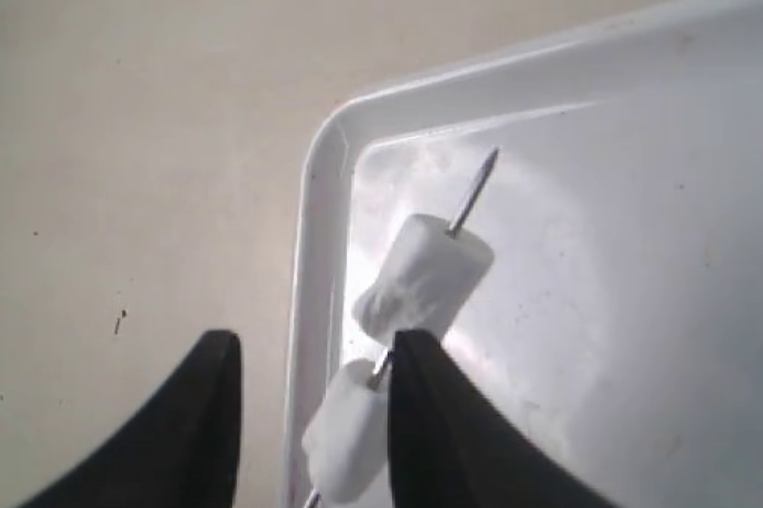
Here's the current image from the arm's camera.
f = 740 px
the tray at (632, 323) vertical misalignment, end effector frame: down 21 mm
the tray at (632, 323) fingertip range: 95 mm
